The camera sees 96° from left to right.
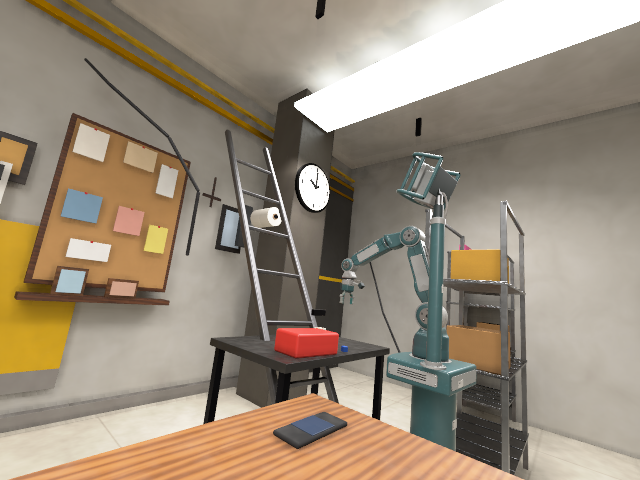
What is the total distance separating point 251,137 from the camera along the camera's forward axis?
3.400m

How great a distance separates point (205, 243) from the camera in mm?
2919

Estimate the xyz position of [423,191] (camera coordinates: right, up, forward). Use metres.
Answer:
(0.423, 0.198, 1.186)

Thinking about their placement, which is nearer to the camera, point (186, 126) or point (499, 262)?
point (499, 262)

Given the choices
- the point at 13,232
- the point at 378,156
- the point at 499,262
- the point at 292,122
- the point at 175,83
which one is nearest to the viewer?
the point at 499,262

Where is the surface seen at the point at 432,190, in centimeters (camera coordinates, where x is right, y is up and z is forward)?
(43.8, 19.3, 113.0)

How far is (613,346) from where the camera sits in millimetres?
2597

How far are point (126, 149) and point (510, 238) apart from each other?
3866mm

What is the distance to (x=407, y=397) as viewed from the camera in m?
3.300

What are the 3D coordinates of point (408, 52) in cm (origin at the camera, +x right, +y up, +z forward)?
(65.7, 139.1, 215.3)

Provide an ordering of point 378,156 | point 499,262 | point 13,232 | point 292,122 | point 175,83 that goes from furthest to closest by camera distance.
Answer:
point 378,156 > point 292,122 > point 175,83 > point 13,232 > point 499,262

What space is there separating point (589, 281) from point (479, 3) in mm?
2639

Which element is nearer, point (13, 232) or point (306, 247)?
point (13, 232)

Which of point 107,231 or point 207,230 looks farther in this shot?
point 207,230

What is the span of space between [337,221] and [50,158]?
129.08 inches

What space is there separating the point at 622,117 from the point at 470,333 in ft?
9.753

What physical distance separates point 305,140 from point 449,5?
1.598m

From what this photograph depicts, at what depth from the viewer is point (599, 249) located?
2787 mm

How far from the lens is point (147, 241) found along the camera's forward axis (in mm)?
2366

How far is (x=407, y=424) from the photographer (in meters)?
2.569

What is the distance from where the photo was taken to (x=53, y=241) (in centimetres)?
195.6

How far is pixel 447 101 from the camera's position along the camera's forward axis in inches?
121.93

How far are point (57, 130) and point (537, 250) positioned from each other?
14.514 feet
